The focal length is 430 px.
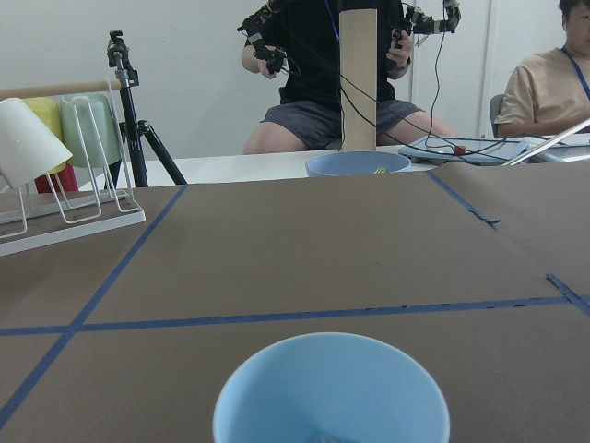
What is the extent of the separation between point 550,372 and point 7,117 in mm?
538

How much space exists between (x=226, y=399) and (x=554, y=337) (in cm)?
24.8

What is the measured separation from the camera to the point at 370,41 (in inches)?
45.94

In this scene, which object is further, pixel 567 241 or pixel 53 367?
pixel 567 241

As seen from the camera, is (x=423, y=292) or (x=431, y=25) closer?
(x=423, y=292)

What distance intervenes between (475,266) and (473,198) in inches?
7.62

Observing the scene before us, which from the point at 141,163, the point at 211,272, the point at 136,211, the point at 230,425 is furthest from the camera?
the point at 141,163

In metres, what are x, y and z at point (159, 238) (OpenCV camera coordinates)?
(-0.157, 0.017, 0.497)

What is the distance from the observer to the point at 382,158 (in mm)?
856

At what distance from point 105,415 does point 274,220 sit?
0.315 m

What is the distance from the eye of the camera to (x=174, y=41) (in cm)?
223.4

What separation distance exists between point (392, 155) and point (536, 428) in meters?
0.666

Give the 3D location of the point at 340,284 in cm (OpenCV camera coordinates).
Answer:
(4.0, 5.3, 37.6)

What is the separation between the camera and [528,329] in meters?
0.304

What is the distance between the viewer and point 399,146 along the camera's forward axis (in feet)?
4.362

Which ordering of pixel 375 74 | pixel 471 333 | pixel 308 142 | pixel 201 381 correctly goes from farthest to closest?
pixel 308 142
pixel 375 74
pixel 471 333
pixel 201 381

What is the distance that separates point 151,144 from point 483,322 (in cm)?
74.2

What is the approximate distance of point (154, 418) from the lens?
0.813 ft

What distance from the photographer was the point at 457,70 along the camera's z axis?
2.415 m

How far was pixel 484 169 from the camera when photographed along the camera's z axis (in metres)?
0.681

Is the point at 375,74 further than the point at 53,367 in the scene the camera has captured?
Yes

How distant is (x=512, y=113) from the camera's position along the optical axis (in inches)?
63.95

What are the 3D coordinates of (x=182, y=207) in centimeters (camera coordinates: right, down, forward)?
(-15.6, -2.3, 59.5)
